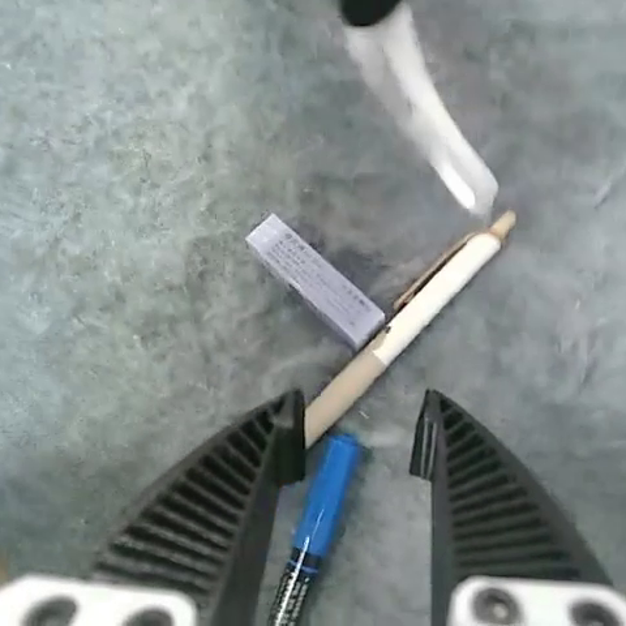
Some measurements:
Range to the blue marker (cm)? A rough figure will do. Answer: 20
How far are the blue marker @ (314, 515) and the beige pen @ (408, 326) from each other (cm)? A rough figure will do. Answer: 7
